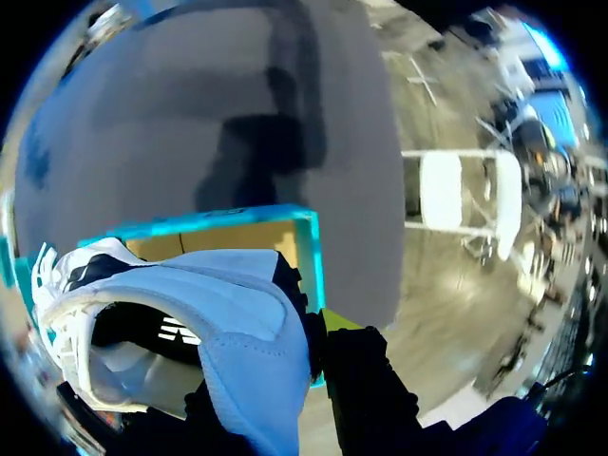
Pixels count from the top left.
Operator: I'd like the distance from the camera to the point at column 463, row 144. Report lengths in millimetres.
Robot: About 1283 millimetres.
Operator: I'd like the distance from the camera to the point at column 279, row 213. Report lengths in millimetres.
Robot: About 215 millimetres.
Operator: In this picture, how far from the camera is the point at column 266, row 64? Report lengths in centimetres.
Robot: About 28.7 centimetres.
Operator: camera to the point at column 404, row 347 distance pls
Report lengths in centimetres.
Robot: About 156.3 centimetres.
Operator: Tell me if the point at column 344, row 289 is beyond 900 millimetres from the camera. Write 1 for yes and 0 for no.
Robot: 0
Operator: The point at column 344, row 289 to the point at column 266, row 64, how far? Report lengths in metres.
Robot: About 0.490 metres.
